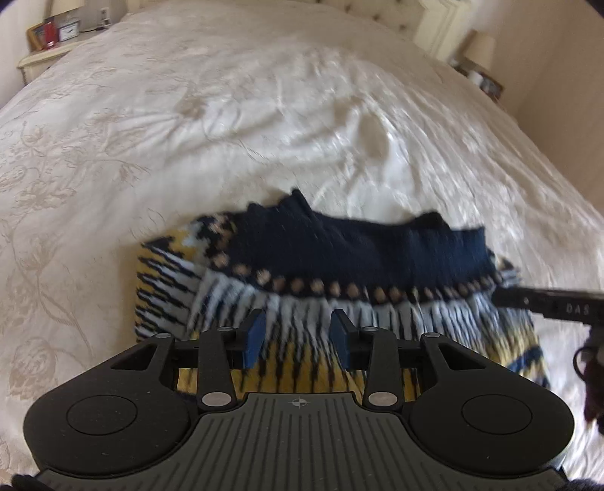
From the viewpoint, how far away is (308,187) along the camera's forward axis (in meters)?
0.298

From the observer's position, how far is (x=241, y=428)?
0.165 ft

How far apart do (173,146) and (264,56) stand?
42.6cm

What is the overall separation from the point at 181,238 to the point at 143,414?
0.609 feet

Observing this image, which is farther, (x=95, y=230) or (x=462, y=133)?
(x=462, y=133)

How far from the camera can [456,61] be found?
4.157 ft

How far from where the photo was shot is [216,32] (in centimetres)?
61.5

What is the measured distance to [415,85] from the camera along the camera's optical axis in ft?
2.322

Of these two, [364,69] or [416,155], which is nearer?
[416,155]

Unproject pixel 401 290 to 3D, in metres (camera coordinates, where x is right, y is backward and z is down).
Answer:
(0.093, -0.244, 0.034)

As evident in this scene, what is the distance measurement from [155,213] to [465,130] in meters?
0.722

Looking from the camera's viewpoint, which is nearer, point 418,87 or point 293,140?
point 293,140

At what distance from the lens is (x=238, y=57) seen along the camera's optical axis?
0.502 meters

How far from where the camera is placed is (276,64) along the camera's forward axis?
20.42 inches

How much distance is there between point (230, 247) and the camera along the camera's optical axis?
22.0cm

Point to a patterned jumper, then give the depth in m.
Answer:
(339, 286), 0.228 m

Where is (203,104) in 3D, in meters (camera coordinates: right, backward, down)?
(-0.139, -0.349, -0.215)

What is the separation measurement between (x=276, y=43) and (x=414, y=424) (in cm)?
85.5

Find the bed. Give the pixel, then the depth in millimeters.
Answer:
(188, 132), 305 millimeters
